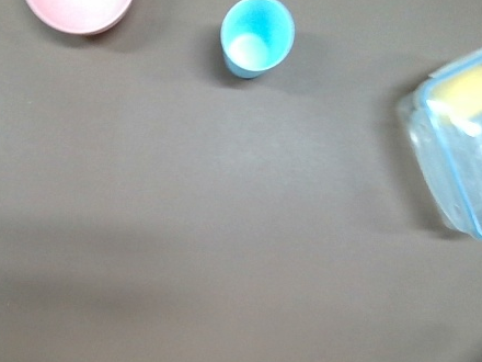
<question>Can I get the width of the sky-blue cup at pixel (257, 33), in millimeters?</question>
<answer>approximately 94 mm</answer>
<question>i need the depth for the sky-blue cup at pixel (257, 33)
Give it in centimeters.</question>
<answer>approximately 52.0 cm</answer>
